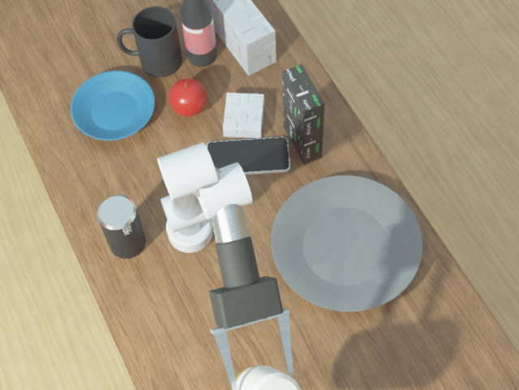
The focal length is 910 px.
Tell me how far it is between the box located at (x=245, y=33) and the plate located at (x=346, y=243).
Answer: Roughly 0.45 m.
What's the depth to the spot at pixel (x=351, y=190)?
Answer: Roughly 1.64 m.
What's the distance between the phone located at (x=252, y=154) and the spot at pixel (x=12, y=20)?
Answer: Roughly 0.60 m.
How much distance separates the camera from the plate located at (x=346, y=243)?
Answer: Roughly 1.60 m.
What distance is the phone located at (x=252, y=154) from the camera at?
Answer: Roughly 1.69 m.
I'm wondering how far the spot at pixel (x=439, y=55) is from the spot at pixel (x=241, y=182).
Answer: Roughly 1.58 m.
